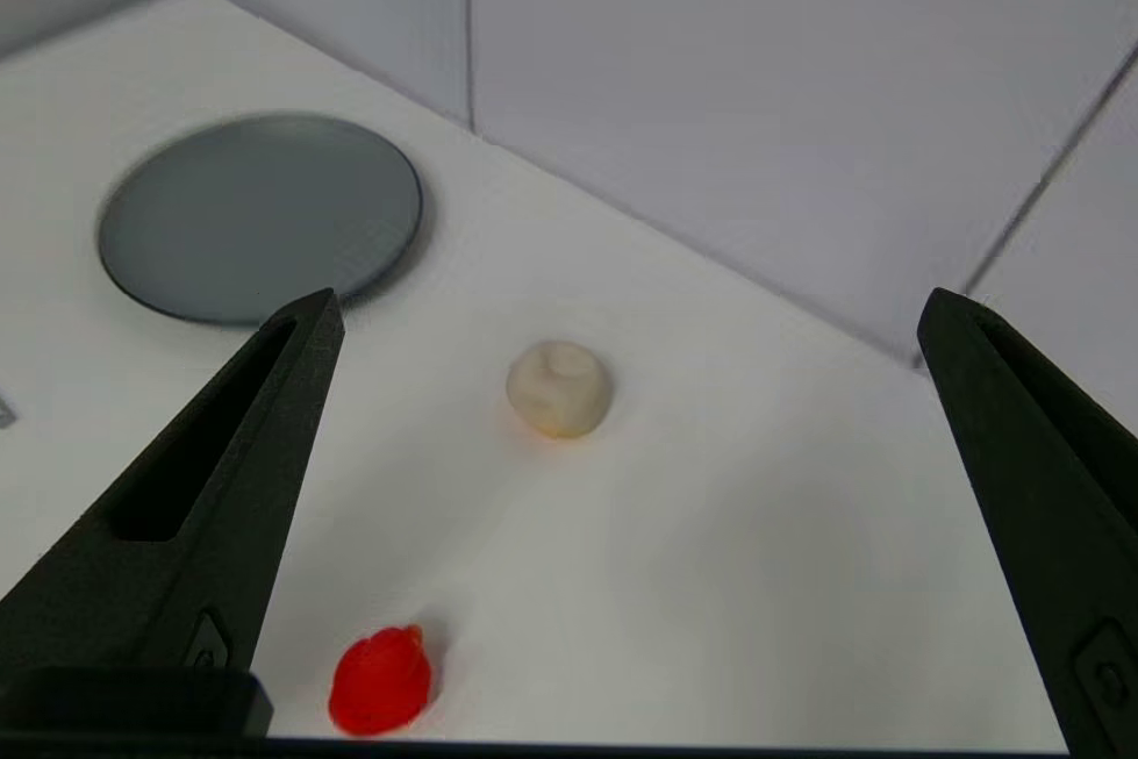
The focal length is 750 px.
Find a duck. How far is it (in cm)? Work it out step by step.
Pixel: (378, 680)
Opposite edges: (329, 698), (432, 666)
Span in the image = sqrt((432 - 329)^2 + (698 - 666)^2) = 108 px
Physical span ≈ 4.8 cm
Distance = focal length * physical span / span in the image = 750 * 4.8 / 108 = 33.3 cm
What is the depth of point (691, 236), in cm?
60.0
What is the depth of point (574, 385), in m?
0.45
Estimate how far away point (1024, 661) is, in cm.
39.6
